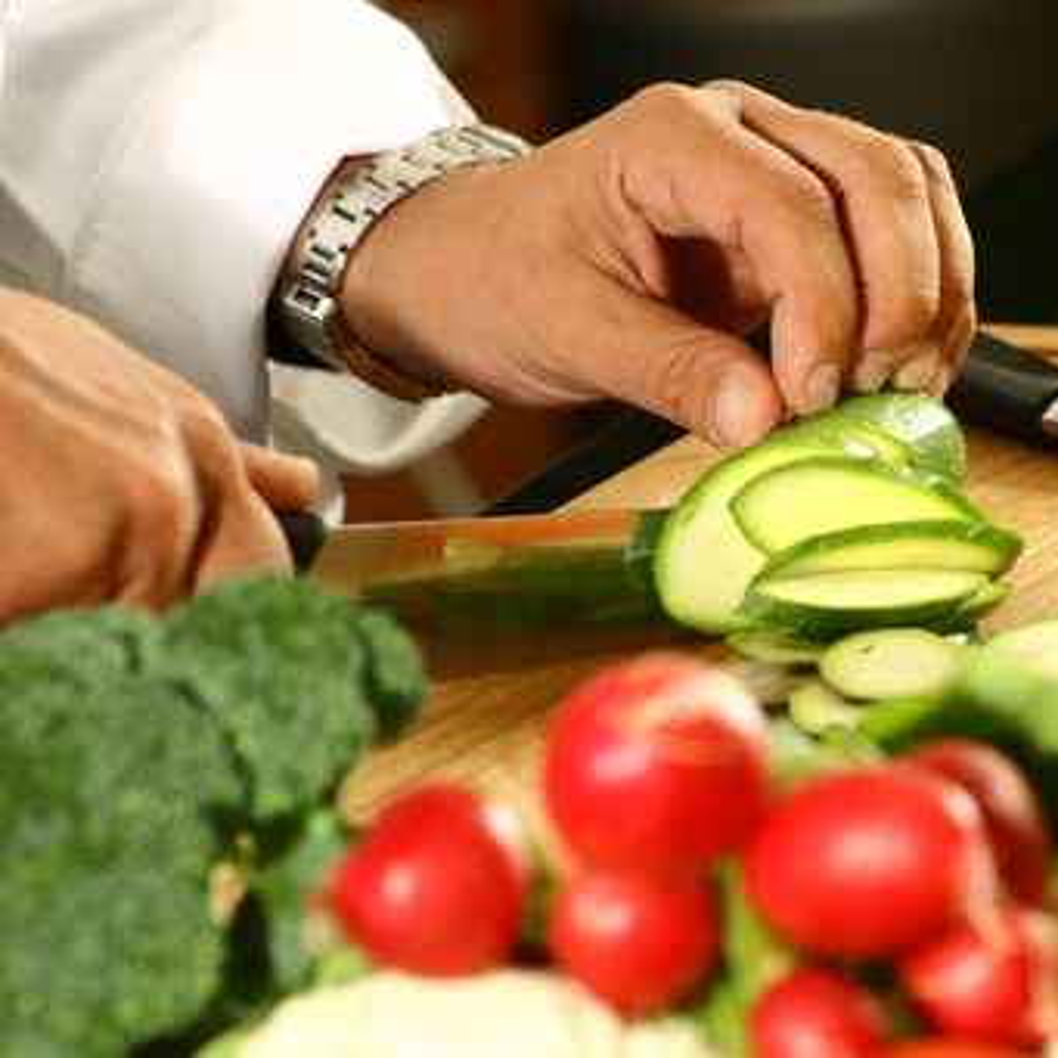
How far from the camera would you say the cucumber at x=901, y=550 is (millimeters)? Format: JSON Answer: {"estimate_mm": 1172}
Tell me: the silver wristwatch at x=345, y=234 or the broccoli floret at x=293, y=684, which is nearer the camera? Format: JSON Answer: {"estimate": "broccoli floret"}
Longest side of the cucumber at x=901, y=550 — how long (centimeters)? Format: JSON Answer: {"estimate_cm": 6.2}
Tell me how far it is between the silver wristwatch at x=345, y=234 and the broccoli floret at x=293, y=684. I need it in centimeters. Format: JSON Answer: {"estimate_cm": 46.0}
